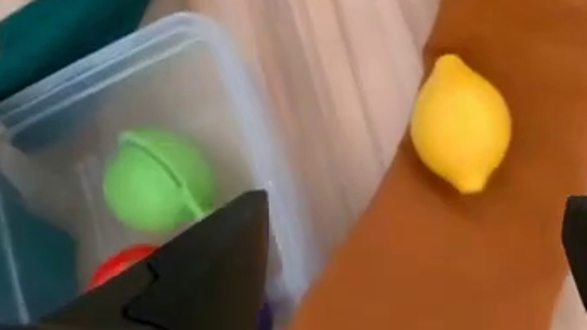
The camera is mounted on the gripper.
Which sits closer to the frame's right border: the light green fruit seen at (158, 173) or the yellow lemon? the yellow lemon
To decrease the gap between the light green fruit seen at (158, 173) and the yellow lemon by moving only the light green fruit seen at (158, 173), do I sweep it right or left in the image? right
